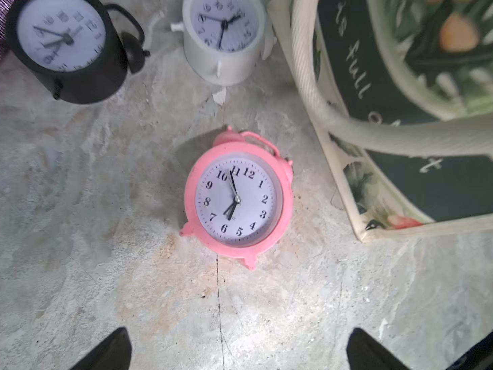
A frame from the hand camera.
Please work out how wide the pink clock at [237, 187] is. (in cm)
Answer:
10.8
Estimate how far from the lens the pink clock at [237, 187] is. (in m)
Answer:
0.231
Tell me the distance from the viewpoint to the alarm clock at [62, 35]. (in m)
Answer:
0.206
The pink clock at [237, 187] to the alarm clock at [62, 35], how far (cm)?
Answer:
20.5
